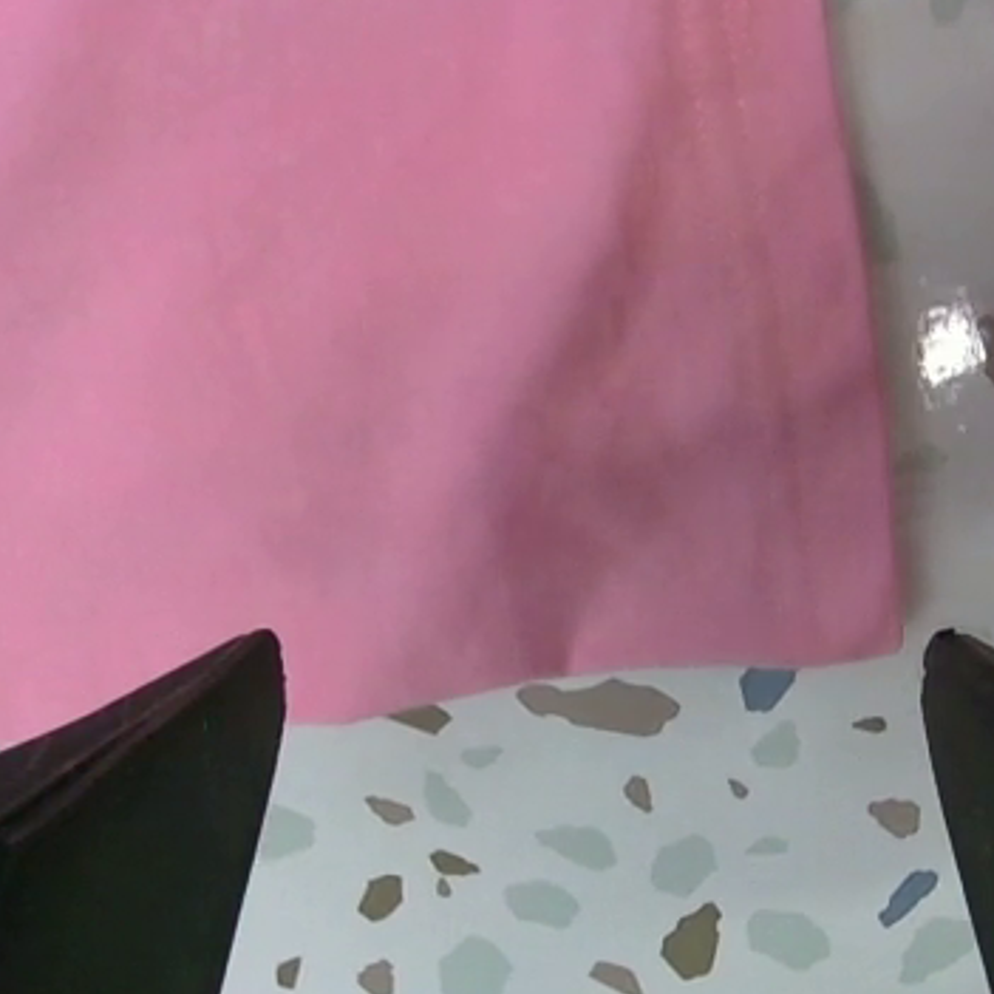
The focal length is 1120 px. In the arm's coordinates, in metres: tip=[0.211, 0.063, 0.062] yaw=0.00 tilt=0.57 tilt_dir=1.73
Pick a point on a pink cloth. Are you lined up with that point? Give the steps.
Pink cloth: pixel (315, 236)
Where the gripper would land: (637, 528)
Error right in the picture: about -0.055 m
Error up in the picture: about 0.052 m
Picture right, in the arm's axes = (cos(yaw), sin(yaw)) = (cos(0.00), sin(0.00)) = (1.000, 0.000)
Picture up, in the arm's axes = (-sin(yaw), cos(yaw)) = (0.000, 1.000)
Move = error right * picture right + error up * picture up = -0.055 * (1.000, 0.000) + 0.052 * (0.000, 1.000) = (-0.055, 0.052) m
Target = tip + move = (0.211, 0.063) + (-0.055, 0.052) = (0.156, 0.115) m
Length of the move = sqrt((-0.055)^2 + 0.052^2) = 0.076 m
Lined up (within 0.02 m)? 0.076 >= 0.02, so no
